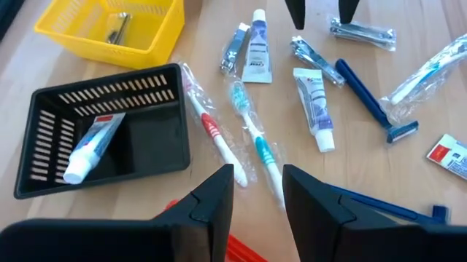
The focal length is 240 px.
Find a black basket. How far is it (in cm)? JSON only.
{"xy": [148, 149], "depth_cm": 26.6}
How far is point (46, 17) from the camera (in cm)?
27.4
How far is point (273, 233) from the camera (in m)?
0.227
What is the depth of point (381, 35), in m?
0.298
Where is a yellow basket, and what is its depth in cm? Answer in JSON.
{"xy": [74, 21], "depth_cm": 30.4}
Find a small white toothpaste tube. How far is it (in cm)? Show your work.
Pixel: (91, 146)
Endpoints: (81, 138), (103, 152)
Apparent span = sqrt((103 - 81)**2 + (152 - 138)**2) = 26 px
Physical span ~ 2.6 cm
Depth = focal length * physical span / apparent span = 240 * 2.6 / 26 = 24.0 cm
